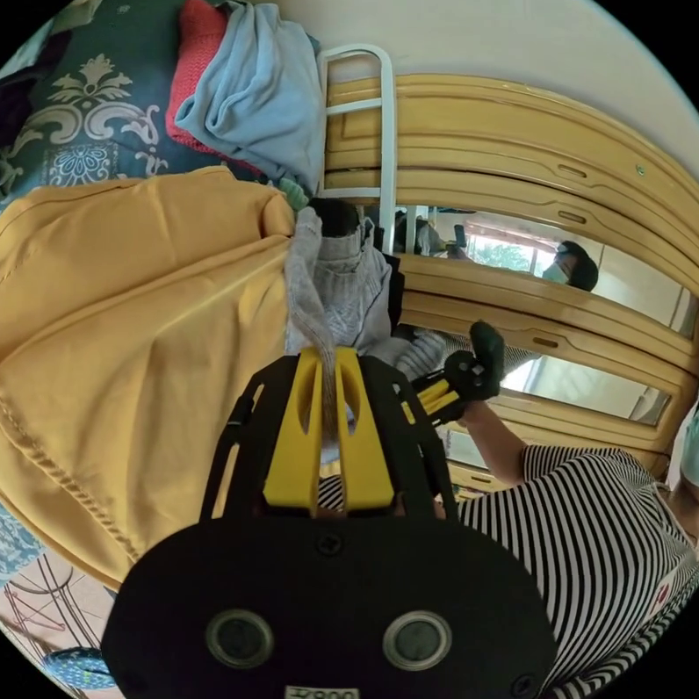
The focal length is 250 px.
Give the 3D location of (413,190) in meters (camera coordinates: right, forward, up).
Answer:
(0.264, 0.861, 0.632)

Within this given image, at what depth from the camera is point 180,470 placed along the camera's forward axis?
21.0cm

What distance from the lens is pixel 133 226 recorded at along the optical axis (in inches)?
4.91

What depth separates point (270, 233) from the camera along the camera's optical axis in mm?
286

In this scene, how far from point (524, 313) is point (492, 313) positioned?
146 mm

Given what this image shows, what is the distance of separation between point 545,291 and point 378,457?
1.14 meters

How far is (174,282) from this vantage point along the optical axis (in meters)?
0.16

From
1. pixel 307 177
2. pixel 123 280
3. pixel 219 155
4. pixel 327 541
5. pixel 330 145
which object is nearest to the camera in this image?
pixel 327 541

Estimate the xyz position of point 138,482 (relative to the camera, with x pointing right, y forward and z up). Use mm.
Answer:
(-201, 159, -127)

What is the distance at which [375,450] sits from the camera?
0.244 feet

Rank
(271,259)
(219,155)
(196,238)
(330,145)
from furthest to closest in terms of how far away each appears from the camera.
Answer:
(330,145) > (219,155) > (271,259) > (196,238)

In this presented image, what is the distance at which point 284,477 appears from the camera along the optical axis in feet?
0.21

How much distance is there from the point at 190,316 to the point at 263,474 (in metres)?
0.19

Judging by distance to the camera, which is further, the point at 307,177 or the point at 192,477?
the point at 307,177

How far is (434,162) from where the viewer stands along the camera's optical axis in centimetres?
78.2

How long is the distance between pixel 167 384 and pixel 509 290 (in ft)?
3.70

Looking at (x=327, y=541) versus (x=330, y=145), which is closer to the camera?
(x=327, y=541)

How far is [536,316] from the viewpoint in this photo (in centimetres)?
86.9

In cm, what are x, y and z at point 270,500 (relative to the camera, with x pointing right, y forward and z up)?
(-2.1, 5.8, -4.2)

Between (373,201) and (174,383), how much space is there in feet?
2.84

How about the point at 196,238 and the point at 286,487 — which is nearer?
the point at 286,487

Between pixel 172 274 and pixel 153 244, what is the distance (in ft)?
0.10

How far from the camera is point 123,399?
0.14 m
